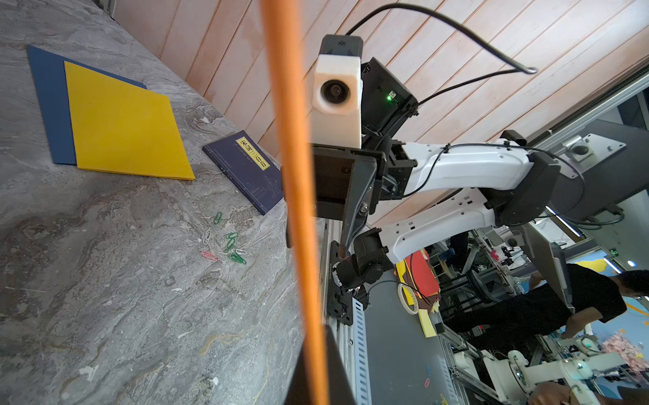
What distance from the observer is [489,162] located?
13.12 inches

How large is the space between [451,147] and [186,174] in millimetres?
439

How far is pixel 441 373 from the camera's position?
62.3cm

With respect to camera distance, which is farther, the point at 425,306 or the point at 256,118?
the point at 425,306

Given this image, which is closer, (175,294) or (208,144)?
(175,294)

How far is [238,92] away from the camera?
2.028 ft

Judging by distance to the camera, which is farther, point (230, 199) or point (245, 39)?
point (245, 39)

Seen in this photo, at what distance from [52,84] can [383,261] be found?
0.602 meters

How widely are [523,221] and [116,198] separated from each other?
0.637m

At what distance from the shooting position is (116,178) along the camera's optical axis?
32.2 centimetres

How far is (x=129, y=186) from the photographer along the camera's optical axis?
0.328 m

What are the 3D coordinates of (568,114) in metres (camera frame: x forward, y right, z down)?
(0.589, 0.648, -0.225)

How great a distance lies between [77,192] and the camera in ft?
0.925

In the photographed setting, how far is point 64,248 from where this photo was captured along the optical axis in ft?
0.809

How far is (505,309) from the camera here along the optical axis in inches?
79.26

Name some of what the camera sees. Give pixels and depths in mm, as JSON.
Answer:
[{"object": "yellow sheet", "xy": [122, 122], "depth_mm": 374}, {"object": "blue sheet", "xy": [48, 105], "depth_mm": 312}]

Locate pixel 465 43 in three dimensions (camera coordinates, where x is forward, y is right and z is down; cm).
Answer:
(53.0, 34.4, -35.9)

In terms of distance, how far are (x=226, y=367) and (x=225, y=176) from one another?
1.044 ft
